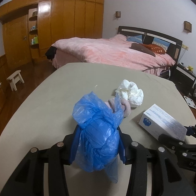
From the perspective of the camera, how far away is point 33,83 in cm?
128.7

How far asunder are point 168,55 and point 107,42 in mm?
1310

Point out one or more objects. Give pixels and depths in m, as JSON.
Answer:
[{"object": "box", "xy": [162, 120], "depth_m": 0.143}]

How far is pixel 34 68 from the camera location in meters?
1.828

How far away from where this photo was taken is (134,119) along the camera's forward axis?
0.603 feet

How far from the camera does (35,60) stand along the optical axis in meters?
2.285

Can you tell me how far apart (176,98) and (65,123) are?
38.2cm

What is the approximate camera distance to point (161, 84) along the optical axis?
32.6 centimetres

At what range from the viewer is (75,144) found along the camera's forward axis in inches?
3.16

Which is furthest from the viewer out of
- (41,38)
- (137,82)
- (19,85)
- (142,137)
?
(41,38)

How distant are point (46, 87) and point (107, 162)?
0.271 m

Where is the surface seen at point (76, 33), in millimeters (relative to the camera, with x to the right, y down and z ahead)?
(-694, -2116, 2448)

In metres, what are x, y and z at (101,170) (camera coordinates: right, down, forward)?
(0.006, 0.106, 0.104)

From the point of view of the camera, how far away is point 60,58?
1110 millimetres

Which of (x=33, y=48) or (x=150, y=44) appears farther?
(x=33, y=48)

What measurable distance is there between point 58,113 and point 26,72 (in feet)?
7.507

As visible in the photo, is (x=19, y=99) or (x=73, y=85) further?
(x=19, y=99)

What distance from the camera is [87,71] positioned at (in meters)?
0.354
